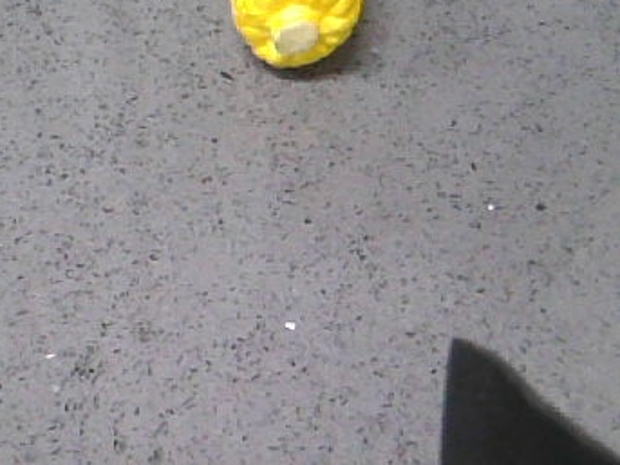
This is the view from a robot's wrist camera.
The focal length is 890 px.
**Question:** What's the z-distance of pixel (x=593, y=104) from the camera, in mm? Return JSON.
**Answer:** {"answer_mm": 359}

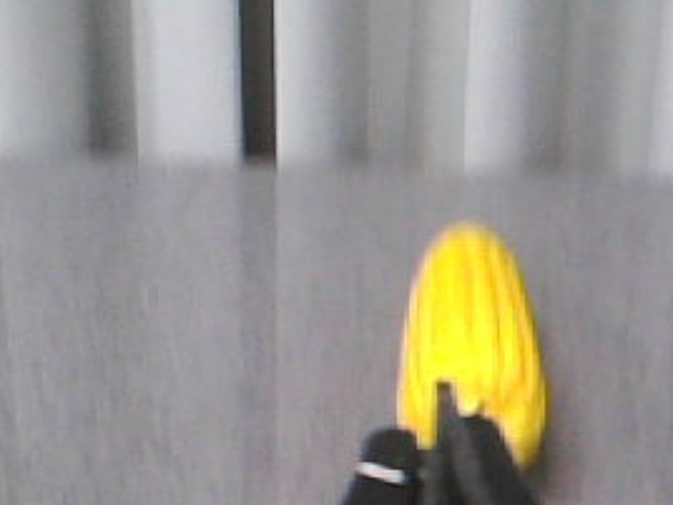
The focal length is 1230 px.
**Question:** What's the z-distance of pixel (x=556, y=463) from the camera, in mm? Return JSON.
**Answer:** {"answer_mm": 426}

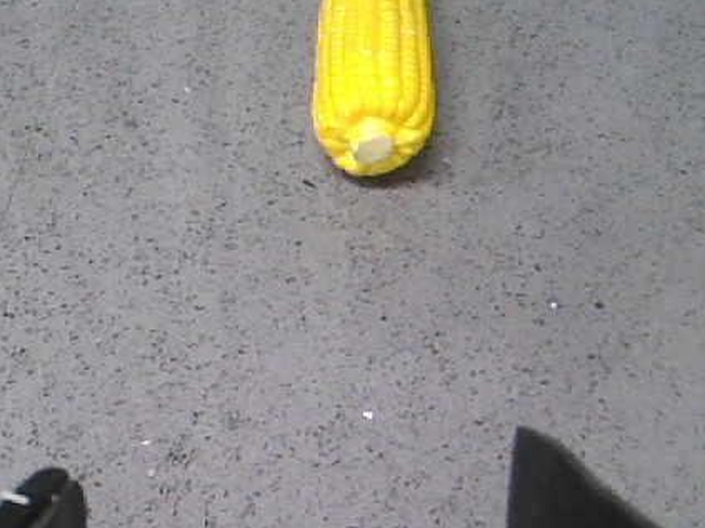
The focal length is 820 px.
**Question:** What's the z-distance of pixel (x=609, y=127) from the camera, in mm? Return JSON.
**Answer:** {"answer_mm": 385}

